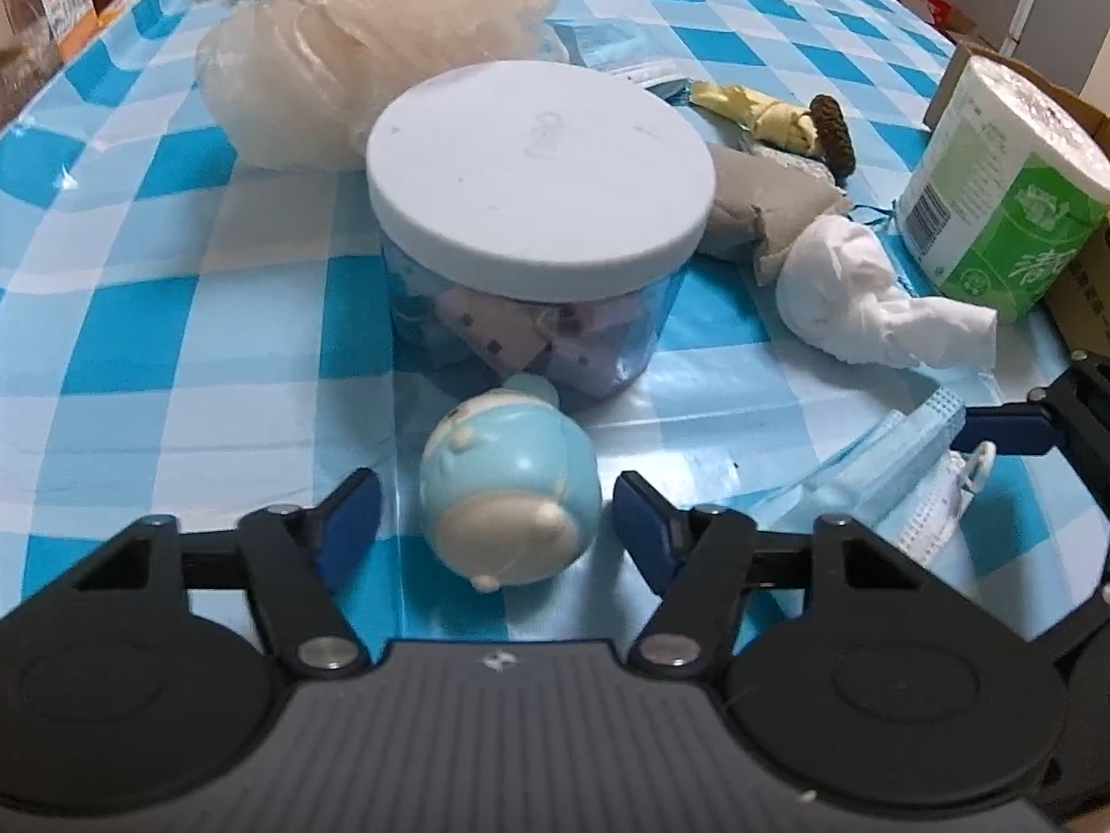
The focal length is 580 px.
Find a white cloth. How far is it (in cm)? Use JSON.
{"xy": [840, 300], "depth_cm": 18.1}
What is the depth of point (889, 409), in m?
0.19
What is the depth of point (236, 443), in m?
0.17
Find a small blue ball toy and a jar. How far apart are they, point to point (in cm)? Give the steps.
Small blue ball toy: at (507, 468), depth ≈ 12.5 cm
Jar: at (542, 201), depth ≈ 13.8 cm
Gap in the image plane ≈ 6.2 cm
Depth gap = 13.8 − 12.5 = 1.3 cm
Total distance = √(gap in the image plane² + depth gap²) = √(6.2² + 1.3²) = 6.3 cm
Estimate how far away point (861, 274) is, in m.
0.18
